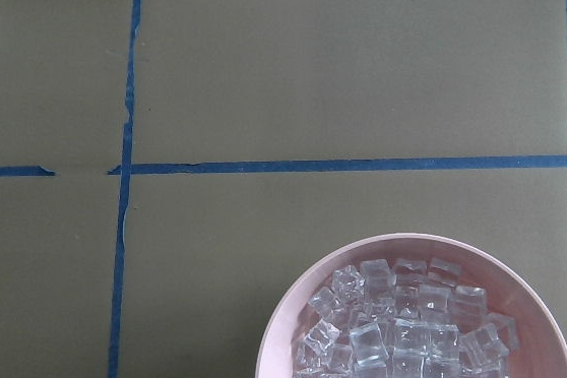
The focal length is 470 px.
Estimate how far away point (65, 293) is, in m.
0.446
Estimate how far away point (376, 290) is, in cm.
35.0
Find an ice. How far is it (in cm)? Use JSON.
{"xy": [369, 350], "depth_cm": 34.7}
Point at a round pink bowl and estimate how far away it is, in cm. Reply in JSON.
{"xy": [541, 367], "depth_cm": 32.1}
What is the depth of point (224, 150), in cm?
43.6
